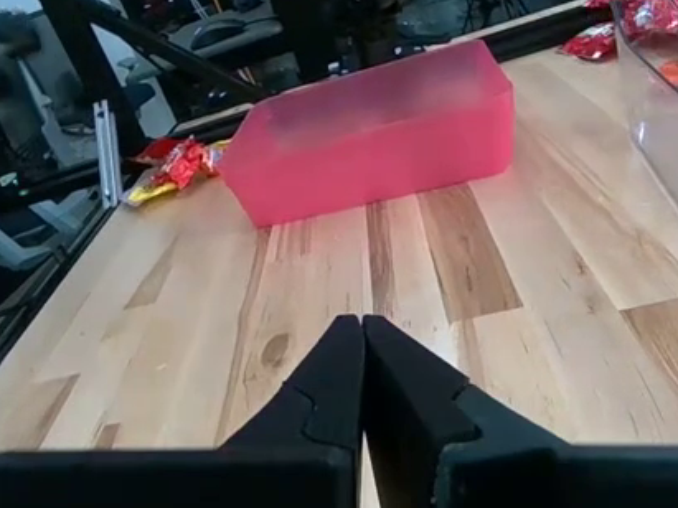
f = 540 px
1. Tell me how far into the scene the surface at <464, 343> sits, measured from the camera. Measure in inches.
12.0 inches
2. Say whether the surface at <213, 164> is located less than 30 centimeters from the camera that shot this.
no
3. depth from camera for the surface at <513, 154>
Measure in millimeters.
470 millimeters
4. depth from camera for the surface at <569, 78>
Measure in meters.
0.568 meters
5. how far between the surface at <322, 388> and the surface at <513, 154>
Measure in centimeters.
43.9 centimeters
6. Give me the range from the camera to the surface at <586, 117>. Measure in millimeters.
484 millimeters
